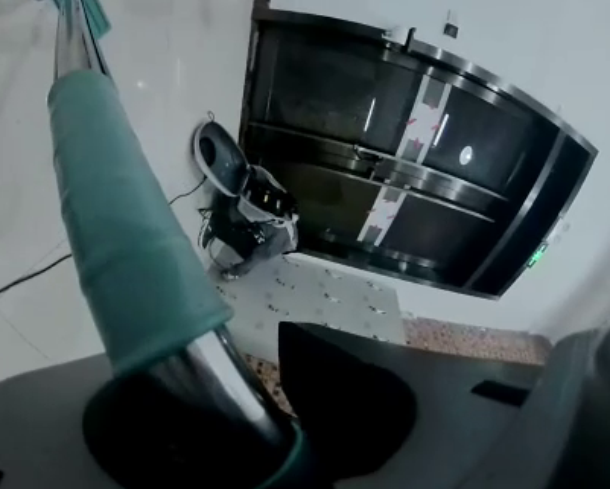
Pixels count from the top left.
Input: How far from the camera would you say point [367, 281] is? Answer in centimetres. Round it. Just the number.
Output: 229
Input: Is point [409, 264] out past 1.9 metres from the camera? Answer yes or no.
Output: Yes.
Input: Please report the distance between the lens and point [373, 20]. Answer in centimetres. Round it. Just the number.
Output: 102
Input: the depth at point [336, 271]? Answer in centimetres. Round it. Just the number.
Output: 227
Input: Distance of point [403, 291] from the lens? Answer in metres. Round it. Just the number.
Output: 2.37
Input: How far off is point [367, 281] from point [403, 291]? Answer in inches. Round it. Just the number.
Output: 17
